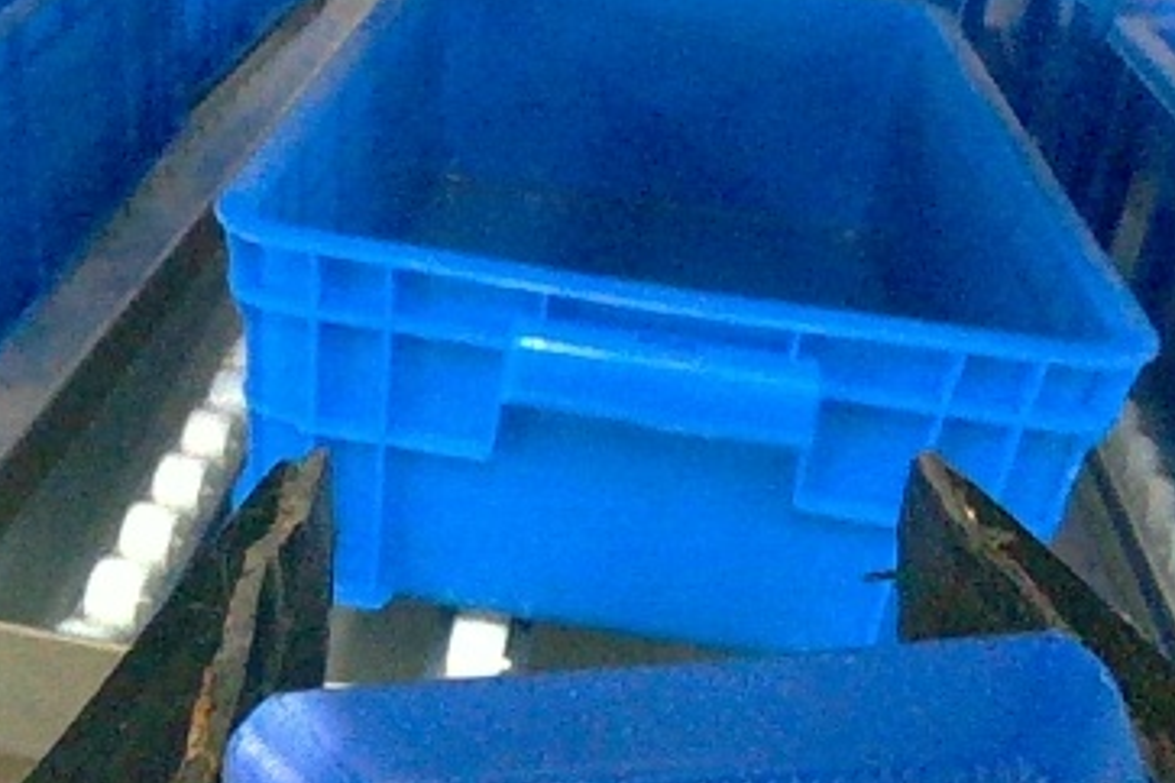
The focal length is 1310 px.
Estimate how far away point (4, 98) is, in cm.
62.4
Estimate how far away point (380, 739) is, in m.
0.065
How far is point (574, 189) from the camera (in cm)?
86.9
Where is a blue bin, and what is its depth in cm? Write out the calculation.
Pixel: (623, 302)
Edges: (232, 260), (1150, 349)
Apparent size = √((1150 - 232)² + (349 - 260)²) = 922 px
True size ≈ 30.6 cm
Distance from the camera = focal length · true size / apparent size = 1310 · 30.6 / 922 = 43.5 cm
